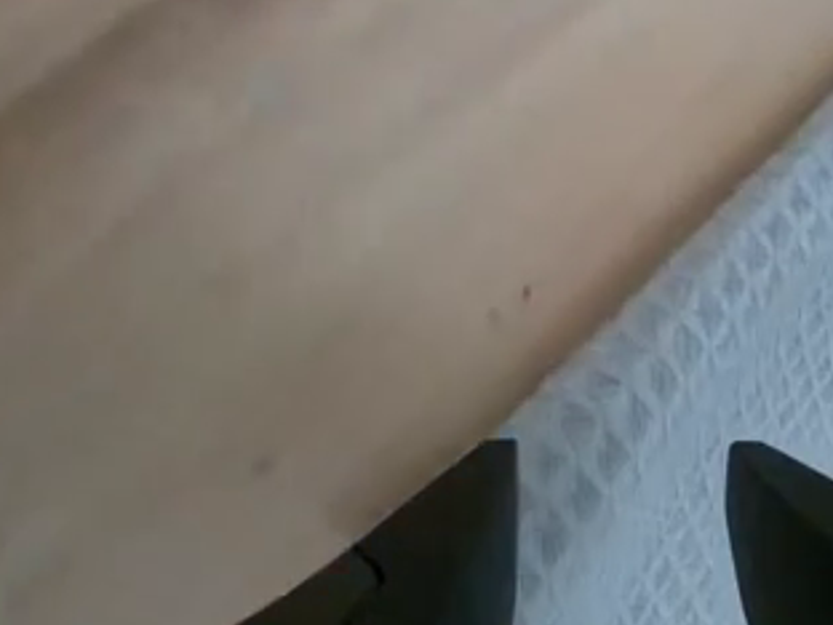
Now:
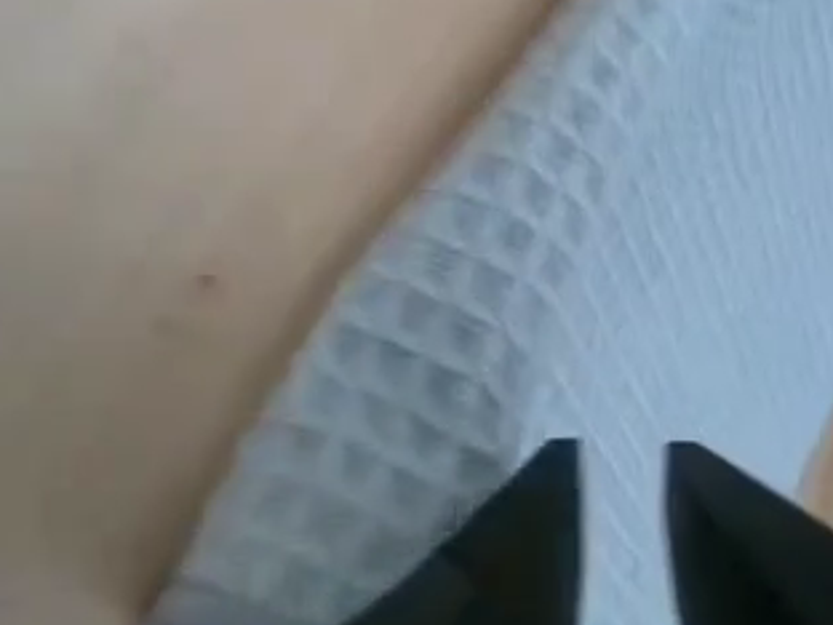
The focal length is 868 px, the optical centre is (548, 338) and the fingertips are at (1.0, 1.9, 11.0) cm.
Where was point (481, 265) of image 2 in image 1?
[683, 326]
